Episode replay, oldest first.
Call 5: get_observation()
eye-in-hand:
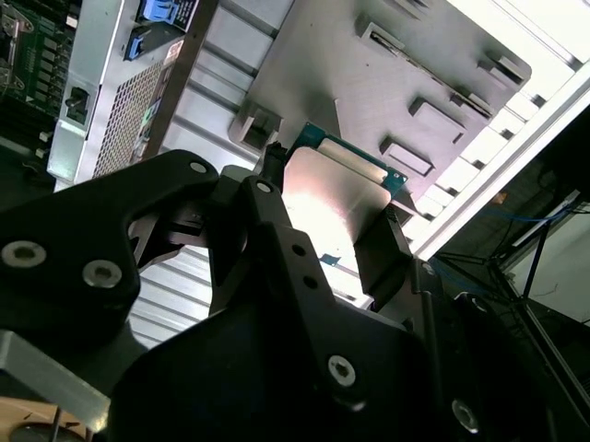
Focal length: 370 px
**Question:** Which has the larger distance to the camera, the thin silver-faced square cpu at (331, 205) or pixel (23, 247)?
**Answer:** The thin silver-faced square cpu at (331, 205)

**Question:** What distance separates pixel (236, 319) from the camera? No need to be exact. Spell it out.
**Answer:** Seven centimetres

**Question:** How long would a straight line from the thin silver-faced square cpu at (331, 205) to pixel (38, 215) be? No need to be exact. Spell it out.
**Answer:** Eleven centimetres

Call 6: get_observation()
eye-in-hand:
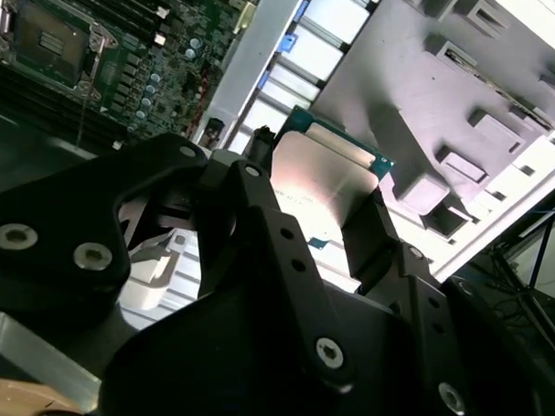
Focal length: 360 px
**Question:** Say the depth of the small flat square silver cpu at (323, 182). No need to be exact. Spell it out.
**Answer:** Fifteen centimetres

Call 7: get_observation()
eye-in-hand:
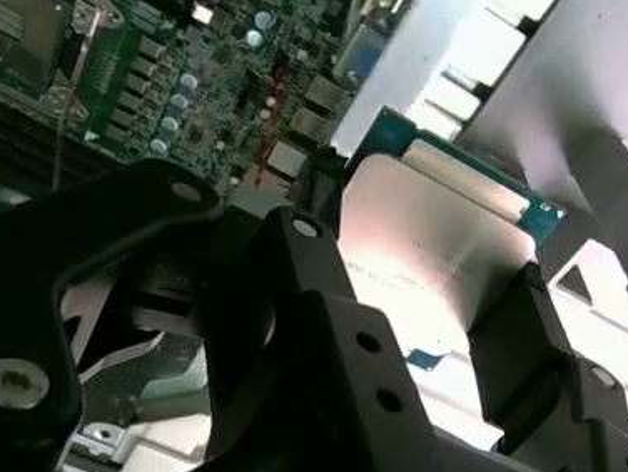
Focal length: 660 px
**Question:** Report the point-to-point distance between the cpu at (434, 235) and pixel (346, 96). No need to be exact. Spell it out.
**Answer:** Twenty centimetres

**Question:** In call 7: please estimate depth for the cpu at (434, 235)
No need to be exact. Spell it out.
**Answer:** Fourteen centimetres

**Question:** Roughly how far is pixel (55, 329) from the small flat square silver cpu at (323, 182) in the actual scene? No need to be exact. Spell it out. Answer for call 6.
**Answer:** Eleven centimetres

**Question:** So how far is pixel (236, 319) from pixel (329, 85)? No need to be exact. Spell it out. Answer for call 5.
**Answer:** Thirty-one centimetres

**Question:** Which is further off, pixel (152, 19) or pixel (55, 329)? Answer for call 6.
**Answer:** Pixel (152, 19)

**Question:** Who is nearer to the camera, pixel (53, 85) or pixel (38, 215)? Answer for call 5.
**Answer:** Pixel (38, 215)

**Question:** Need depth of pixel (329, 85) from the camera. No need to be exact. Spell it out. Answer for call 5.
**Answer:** Thirty-four centimetres

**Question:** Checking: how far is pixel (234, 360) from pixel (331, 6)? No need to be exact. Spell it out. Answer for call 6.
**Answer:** Thirty-two centimetres

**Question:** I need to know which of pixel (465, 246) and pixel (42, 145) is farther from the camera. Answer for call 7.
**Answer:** Pixel (42, 145)

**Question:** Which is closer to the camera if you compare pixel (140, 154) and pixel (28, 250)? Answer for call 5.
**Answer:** Pixel (28, 250)

